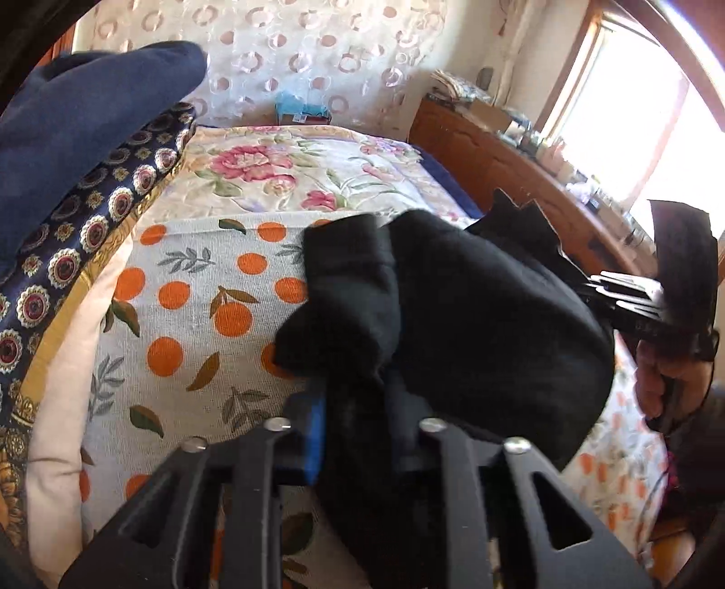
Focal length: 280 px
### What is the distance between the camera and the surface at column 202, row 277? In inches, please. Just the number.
5.3

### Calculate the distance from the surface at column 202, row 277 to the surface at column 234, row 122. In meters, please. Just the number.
1.708

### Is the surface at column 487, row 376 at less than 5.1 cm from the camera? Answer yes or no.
no

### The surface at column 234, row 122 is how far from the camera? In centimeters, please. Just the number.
129.8

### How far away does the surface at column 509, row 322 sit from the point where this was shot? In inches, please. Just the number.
4.8

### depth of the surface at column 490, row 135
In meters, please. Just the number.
1.216

